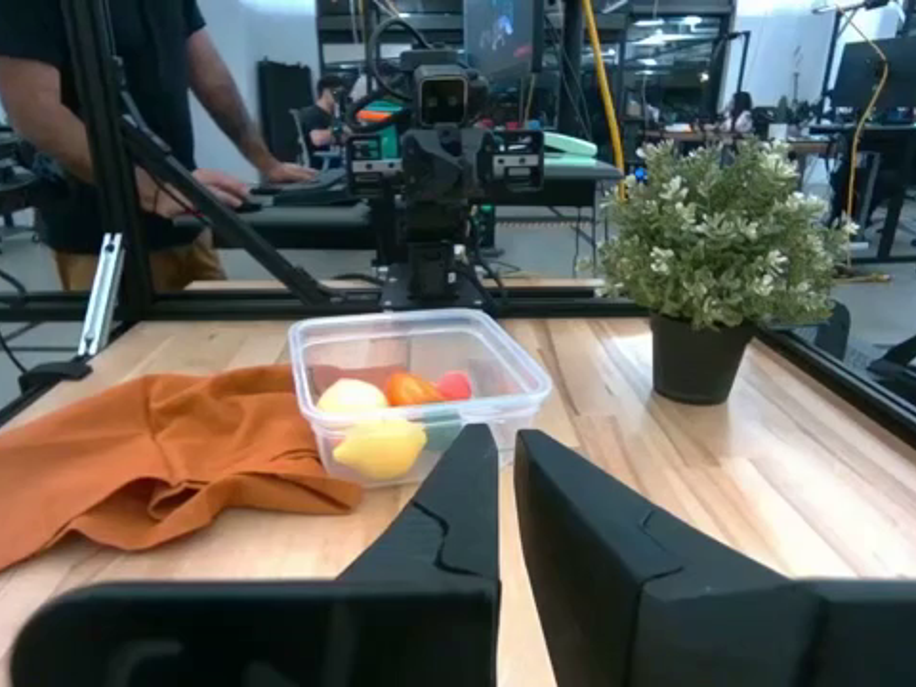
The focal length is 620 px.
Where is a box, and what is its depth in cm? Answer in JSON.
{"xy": [426, 342], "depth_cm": 54.0}
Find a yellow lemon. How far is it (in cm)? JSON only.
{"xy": [380, 449], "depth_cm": 39.2}
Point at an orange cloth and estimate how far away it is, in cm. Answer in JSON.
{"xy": [180, 447], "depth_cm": 43.8}
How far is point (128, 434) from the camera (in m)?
0.46
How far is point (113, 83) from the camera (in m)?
0.65
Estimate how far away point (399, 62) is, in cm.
59.1
